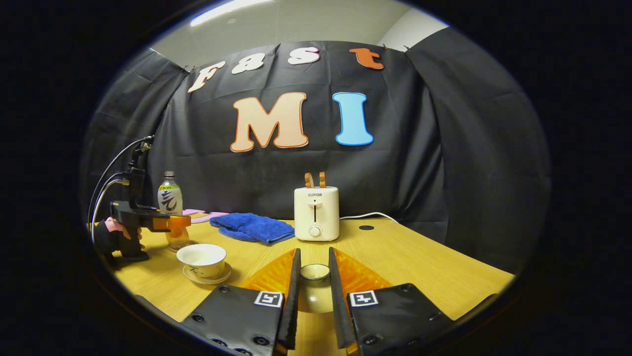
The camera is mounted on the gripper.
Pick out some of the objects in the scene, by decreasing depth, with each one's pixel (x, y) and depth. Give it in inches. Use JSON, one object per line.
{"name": "orange letter", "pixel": [285, 113], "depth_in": 26.5}
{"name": "blue letter", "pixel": [354, 132], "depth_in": 26.1}
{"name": "blue towel", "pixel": [248, 227], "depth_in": 18.2}
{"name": "white toaster", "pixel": [316, 212], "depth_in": 16.7}

